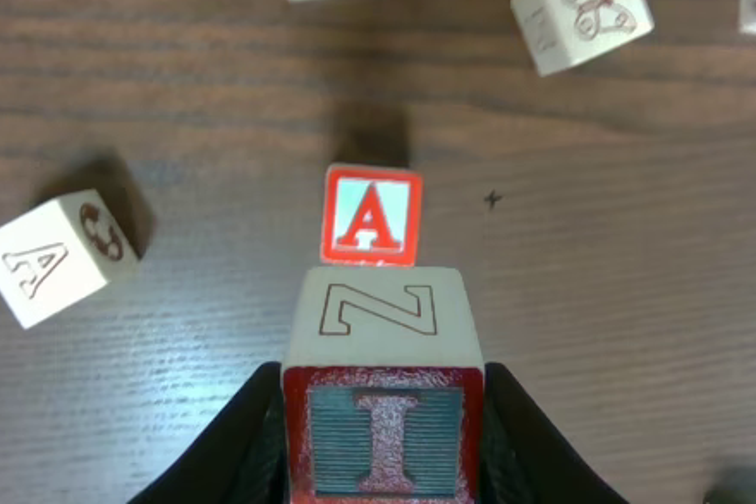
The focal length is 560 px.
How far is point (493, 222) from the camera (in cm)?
20.9
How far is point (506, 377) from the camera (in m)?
0.09
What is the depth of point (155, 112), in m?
0.20
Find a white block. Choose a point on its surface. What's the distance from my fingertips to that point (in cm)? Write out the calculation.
Where the fingertips would meet: pixel (371, 393), depth ≈ 9.5 cm
White block: pixel (382, 315), depth ≈ 9.3 cm
Ahead = object depth - fingertip depth = 9.3 - 9.5 = -0.2 cm
Right of the fingertips ≈ 0.2 cm
Down from the fingertips ≈ -1.4 cm
Straight-line distance = √(ahead² + right² + down²) = √((-0.2)² + 0.2² + (-1.4)²) = 1.4 cm
